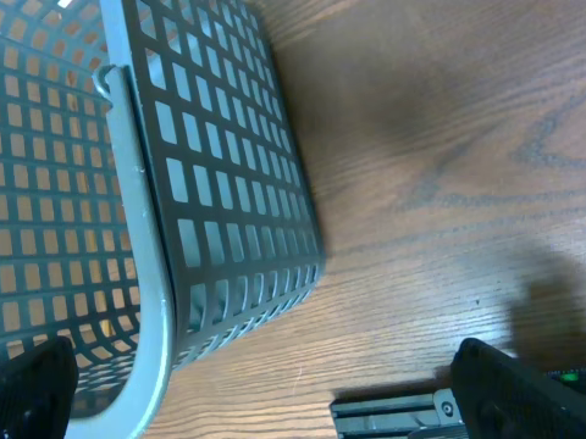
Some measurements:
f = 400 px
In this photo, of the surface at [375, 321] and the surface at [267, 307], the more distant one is the surface at [375, 321].
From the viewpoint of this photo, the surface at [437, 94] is 37.7 cm away.
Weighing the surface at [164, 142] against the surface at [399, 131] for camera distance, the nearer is the surface at [164, 142].
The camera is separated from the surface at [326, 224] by 42.2 cm.
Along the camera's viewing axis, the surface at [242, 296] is 22.7 cm out.
